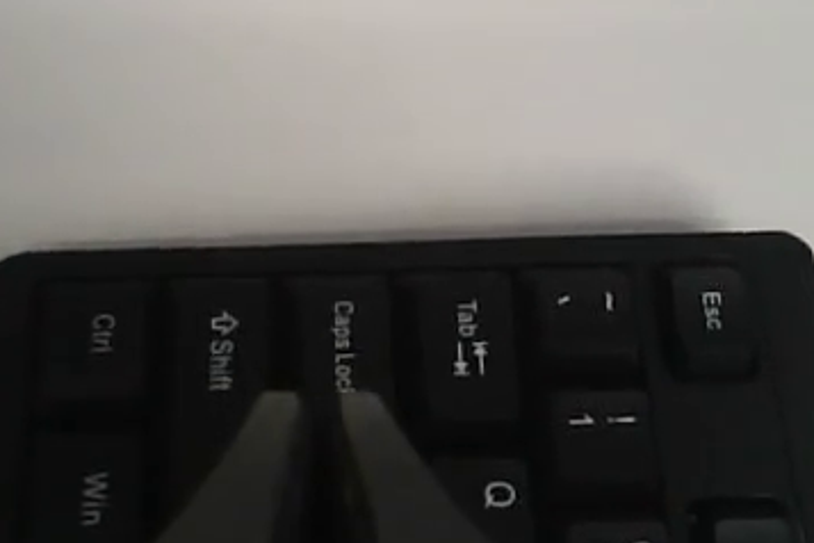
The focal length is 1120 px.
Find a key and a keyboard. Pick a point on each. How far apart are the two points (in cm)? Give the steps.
Key: pixel (459, 309), depth ≈ 17.3 cm
Keyboard: pixel (621, 402), depth ≈ 16.6 cm
Difference across the image ≈ 2.6 cm
Depth difference = 17.3 - 16.6 = 0.7 cm
Straight-line distance = √(difference across the image² + depth difference²) = √(2.6² + 0.7²) = 2.7 cm
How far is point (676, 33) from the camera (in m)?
0.216
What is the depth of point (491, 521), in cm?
16.0
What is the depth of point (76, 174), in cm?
20.2
